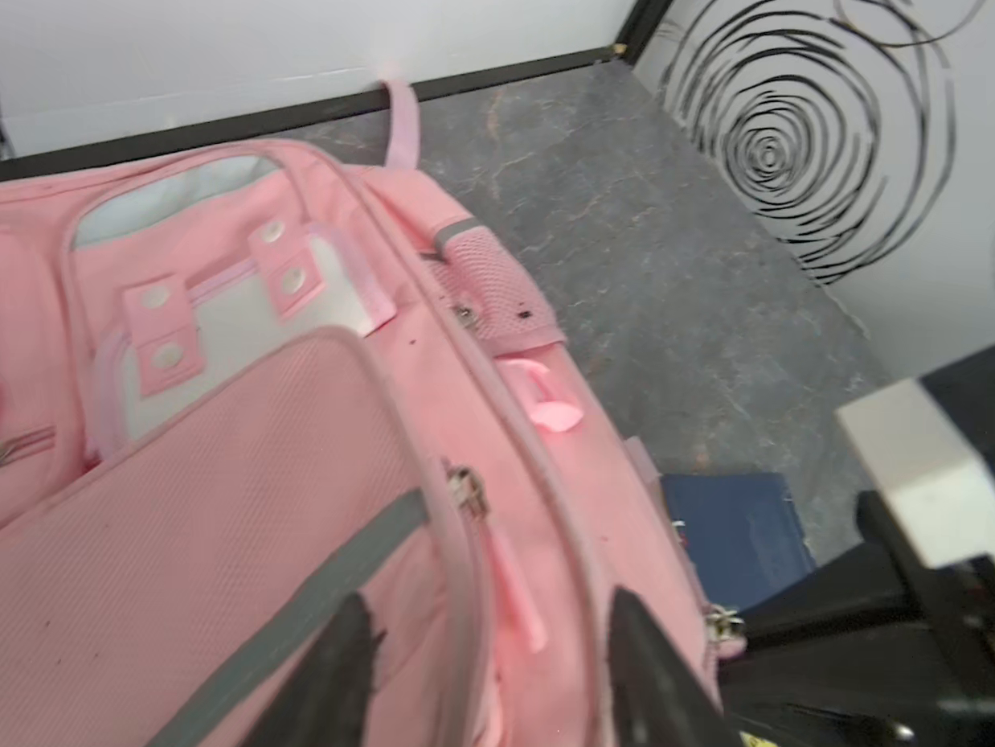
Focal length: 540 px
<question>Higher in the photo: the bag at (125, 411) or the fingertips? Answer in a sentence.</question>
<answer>The bag at (125, 411) is higher in the photo.</answer>
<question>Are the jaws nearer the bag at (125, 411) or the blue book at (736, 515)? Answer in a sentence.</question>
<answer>Comparing the bag at (125, 411) with the blue book at (736, 515), the fingertips are nearer to the bag.</answer>
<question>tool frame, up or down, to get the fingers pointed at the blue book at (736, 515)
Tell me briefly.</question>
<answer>Move down.</answer>
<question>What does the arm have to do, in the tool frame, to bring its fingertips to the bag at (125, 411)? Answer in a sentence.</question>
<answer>The gripper should go 14.6 cm left, 4.4 cm down and 11.6 cm forward.</answer>
